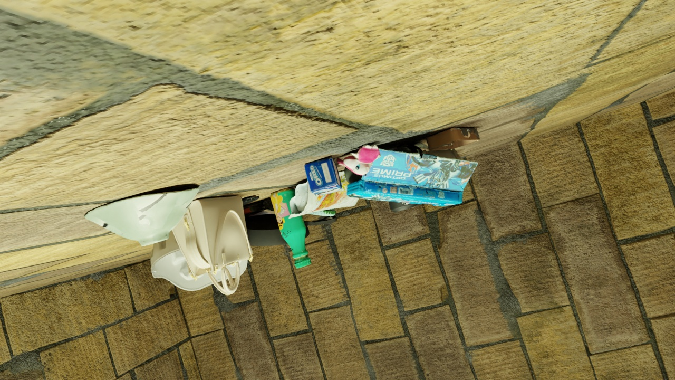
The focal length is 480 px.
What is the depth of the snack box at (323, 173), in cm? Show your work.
Edge pixels: (318, 159), (327, 193)
Real span ≈ 7.3 cm
Span in pixels = √((327 - 318)² + (193 - 159)²) = 35 px
Distance = focal length × real span / span in pixels = 480 × 7.3 / 35 = 100.1 cm
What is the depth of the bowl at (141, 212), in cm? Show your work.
Edge pixels: (84, 216), (193, 199)
Real span ≈ 17.0 cm
Span in pixels = √((193 - 84)² + (216 - 199)²) = 110 px
Distance = focal length × real span / span in pixels = 480 × 17.0 / 110 = 74.2 cm
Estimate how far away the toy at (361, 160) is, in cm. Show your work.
Edge pixels: (338, 164), (376, 145)
Real span ≈ 8.1 cm
Span in pixels = √((376 - 338)² + (164 - 145)²) = 42 px
Distance = focal length × real span / span in pixels = 480 × 8.1 / 42 = 92.6 cm
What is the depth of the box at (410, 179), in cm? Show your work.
Edge pixels: (343, 161), (468, 180)
Real span ≈ 27.2 cm
Span in pixels = √((468 - 343)² + (180 - 161)²) = 126 px
Distance = focal length × real span / span in pixels = 480 × 27.2 / 126 = 103.6 cm
